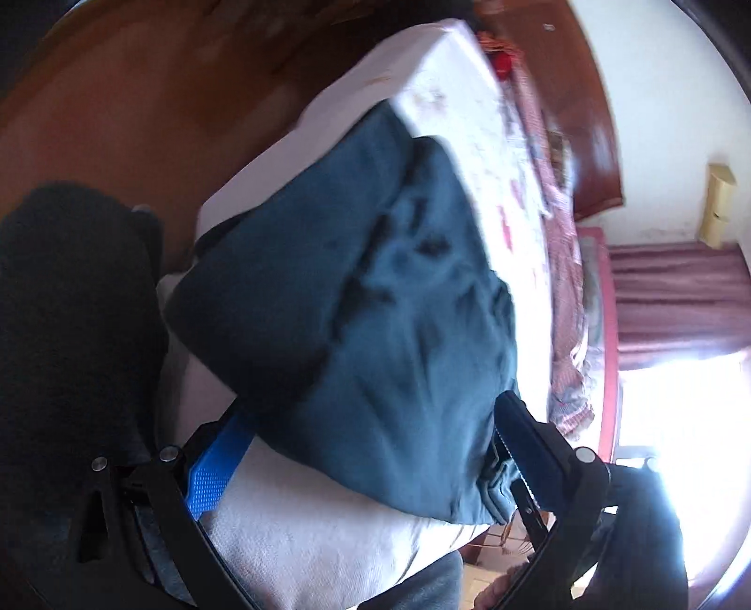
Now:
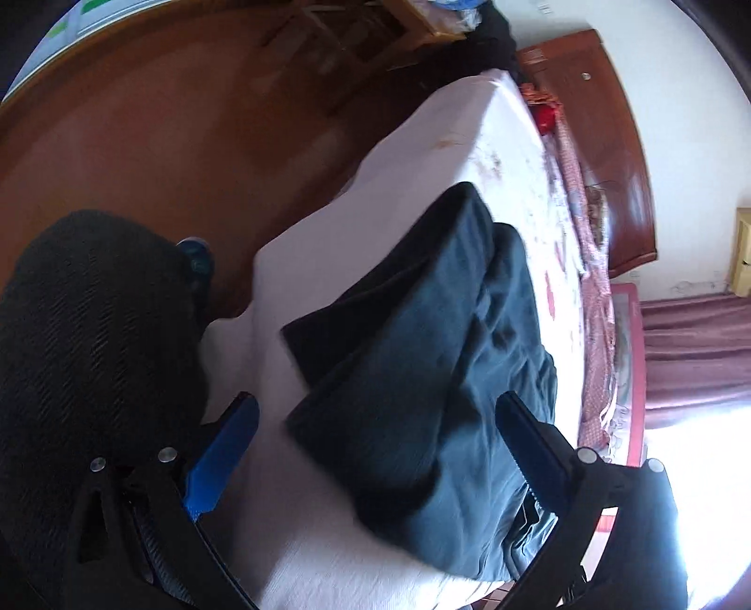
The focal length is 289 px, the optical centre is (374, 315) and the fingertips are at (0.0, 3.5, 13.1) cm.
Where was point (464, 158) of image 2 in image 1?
[397, 90]
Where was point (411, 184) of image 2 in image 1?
[337, 115]
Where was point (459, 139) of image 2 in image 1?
[395, 75]
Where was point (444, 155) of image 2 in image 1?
[375, 89]
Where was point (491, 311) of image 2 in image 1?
[416, 217]
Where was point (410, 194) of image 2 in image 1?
[335, 123]
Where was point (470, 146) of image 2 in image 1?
[406, 80]
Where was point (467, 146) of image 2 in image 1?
[402, 80]
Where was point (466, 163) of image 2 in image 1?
[399, 94]
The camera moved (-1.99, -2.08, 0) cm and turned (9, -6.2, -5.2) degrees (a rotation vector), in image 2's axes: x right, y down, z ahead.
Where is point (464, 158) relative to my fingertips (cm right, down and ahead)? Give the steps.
Same point in image 1: (397, 90)
Lens distortion: too large to triangulate
Estimated depth ≈ 22.2 cm
Right of the camera ≈ 8.0 cm
Down from the camera ≈ -14.0 cm
Offset = (right, down, depth) - fingertips = (8.0, -14.0, 22.2) - (0.0, 3.5, 13.1) = (8.0, -17.5, 9.1) cm
Is that point where the fingertips would close? no
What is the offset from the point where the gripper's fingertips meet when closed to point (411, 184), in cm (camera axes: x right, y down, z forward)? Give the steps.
Same point in image 1: (337, 115)
Lens distortion: too large to triangulate
Estimated depth ≈ 18.5 cm
Right of the camera ≈ 2.5 cm
Down from the camera ≈ -9.1 cm
Offset = (right, down, depth) - fingertips = (2.5, -9.1, 18.5) - (0.0, 3.5, 13.1) = (2.5, -12.6, 5.4) cm
Is that point where the fingertips would close? no
